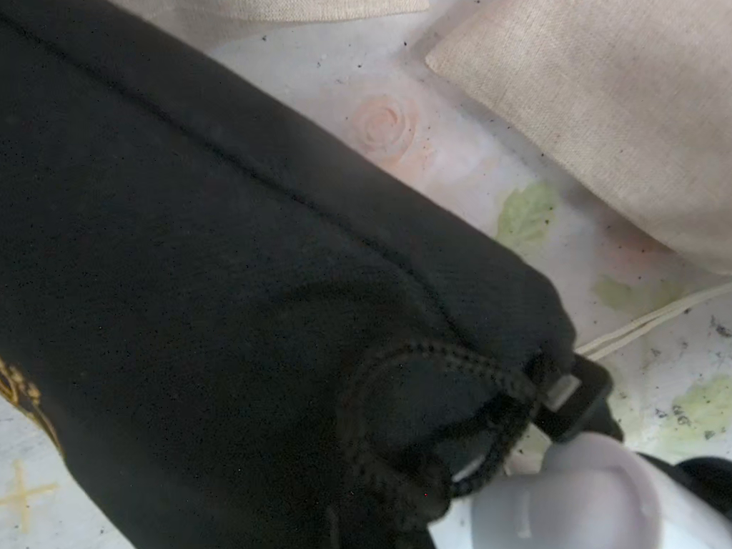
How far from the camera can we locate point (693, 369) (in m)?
0.262

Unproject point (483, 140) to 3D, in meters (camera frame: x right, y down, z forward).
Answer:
(0.066, -0.071, 0.269)

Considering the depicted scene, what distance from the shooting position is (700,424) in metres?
0.259

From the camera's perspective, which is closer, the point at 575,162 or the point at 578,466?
the point at 578,466

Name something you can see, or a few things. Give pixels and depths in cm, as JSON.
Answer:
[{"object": "black pouch", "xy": [117, 201], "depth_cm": 10.3}]

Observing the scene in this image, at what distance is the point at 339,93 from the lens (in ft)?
0.869

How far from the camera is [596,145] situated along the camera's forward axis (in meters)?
0.229

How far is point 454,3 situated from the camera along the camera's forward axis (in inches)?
10.93

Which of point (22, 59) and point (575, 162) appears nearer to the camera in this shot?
point (22, 59)

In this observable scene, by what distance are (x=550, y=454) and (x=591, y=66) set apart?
0.181 m

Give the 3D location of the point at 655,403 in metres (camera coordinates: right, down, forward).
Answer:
(0.156, 0.065, 0.258)

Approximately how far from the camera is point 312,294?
9.9 centimetres

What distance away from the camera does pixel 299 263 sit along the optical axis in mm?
99

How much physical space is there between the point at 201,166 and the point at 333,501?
6.9 centimetres

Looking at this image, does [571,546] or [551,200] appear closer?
[571,546]

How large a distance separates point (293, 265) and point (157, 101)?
0.144 ft

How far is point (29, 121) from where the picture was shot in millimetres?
105

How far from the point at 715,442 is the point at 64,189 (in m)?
0.314
